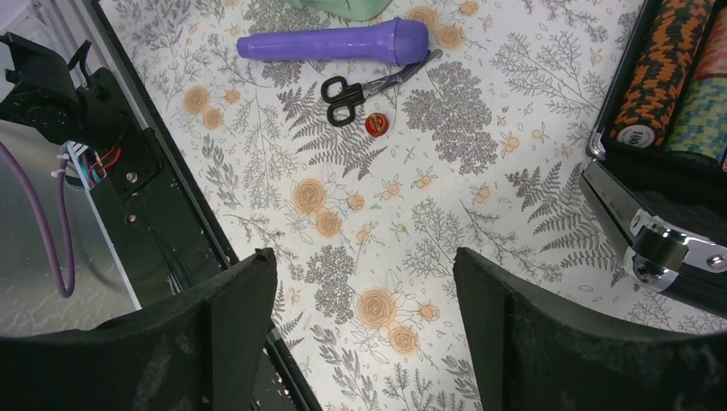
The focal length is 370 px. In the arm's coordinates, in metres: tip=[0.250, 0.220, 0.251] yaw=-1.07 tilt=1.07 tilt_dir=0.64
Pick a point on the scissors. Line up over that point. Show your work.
Scissors: at (357, 92)
Going straight down, the gripper lands at: (428, 268)
Gap right in the picture ≈ -0.073 m
Gap up in the picture ≈ 0.202 m
Picture right, in the arm's axes = (cos(yaw), sin(yaw)) = (cos(-1.07), sin(-1.07)) = (0.480, -0.877)
Picture up, in the arm's axes = (-sin(yaw), cos(yaw)) = (0.877, 0.480)
Move = gap right × picture right + gap up × picture up = -0.073 × (0.480, -0.877) + 0.202 × (0.877, 0.480) = (0.142, 0.161) m
New position = tip + move = (0.250, 0.220) + (0.142, 0.161) = (0.392, 0.381) m
Length of the move = √(0.142² + 0.161²) = 0.215 m
Already lined up (within 0.02 m)? 0.215 ≥ 0.02, so no
